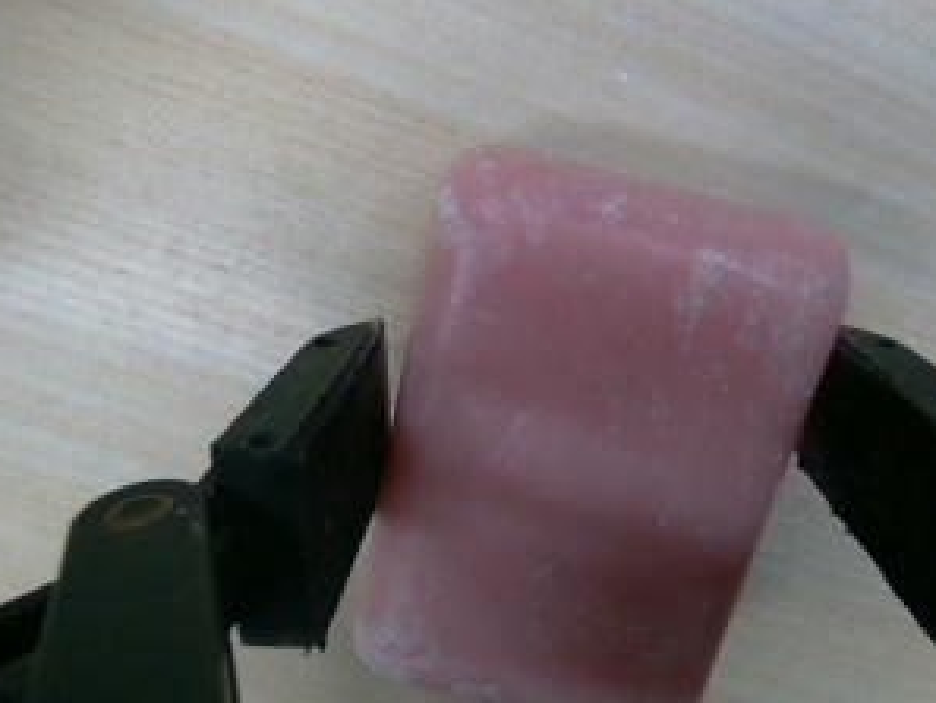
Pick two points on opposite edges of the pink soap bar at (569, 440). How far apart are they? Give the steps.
Actual size ≈ 4.3 cm
Endpoints: (402, 402), (774, 488)
Size in the image = √((774 − 402)² + (488 − 402)²) = 382 px
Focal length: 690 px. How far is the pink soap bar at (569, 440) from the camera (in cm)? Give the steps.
Depth = focal length × actual size ÷ size in the image = 690 × 4.3 ÷ 382 = 7.8 cm
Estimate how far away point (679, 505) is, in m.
0.077
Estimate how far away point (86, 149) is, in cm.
10.5
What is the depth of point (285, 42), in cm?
10.1
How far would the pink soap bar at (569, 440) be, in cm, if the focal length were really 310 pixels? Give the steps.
Depth = focal length × actual size ÷ size in the image = 310 × 4.3 ÷ 382 = 3.5 cm
